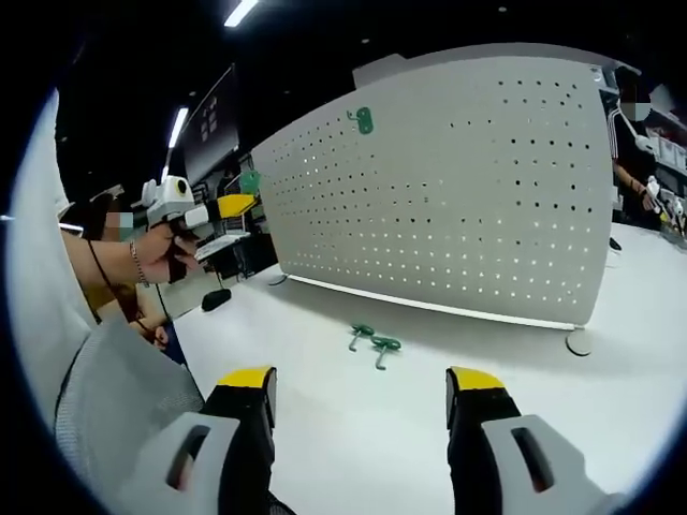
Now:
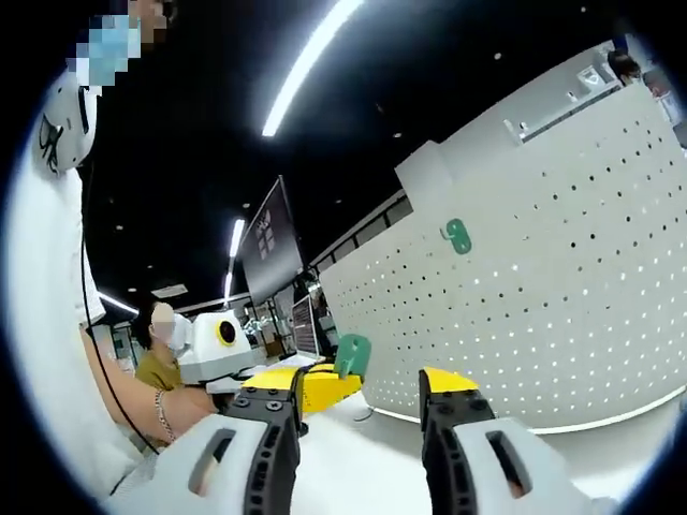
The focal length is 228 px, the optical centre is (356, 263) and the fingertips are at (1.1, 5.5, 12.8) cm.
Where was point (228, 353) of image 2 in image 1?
[182, 200]
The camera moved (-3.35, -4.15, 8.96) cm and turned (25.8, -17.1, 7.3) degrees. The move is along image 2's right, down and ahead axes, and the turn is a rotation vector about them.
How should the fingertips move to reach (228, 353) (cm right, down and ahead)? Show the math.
Same point in image 1: (182, 200)
Lens distortion: too large to triangulate
Depth ~ 17.9 cm
Right of the camera ~ -12.2 cm
Down from the camera ~ 8.5 cm
From the fingertips = (right, down, depth) - fingertips = (-12.2, 8.5, 17.9) - (1.1, 5.5, 12.8) = (-13.3, 3.0, 5.1) cm
Between the fingers? no
